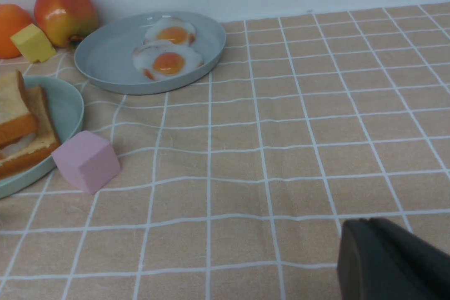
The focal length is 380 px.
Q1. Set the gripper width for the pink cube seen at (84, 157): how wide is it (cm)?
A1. 5.5 centimetres

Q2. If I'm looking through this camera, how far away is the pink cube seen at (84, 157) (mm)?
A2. 323 millimetres

